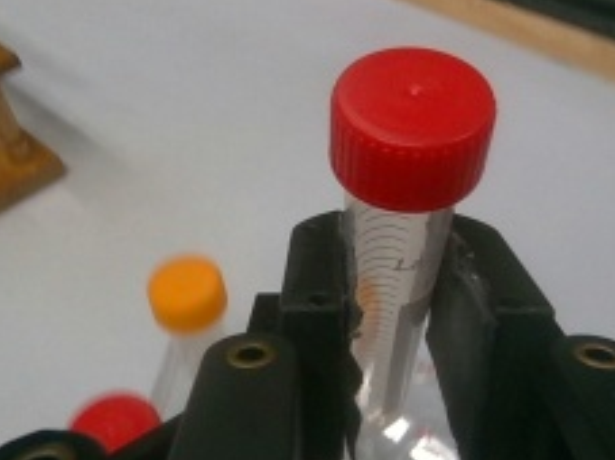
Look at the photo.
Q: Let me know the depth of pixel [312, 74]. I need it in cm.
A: 45.4 cm.
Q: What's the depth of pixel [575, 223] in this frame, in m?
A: 0.339 m.
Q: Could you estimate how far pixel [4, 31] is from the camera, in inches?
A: 20.1 in.
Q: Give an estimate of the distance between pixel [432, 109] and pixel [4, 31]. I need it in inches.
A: 21.6 in.
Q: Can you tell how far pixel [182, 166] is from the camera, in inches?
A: 15.1 in.
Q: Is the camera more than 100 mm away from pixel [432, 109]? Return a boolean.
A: False
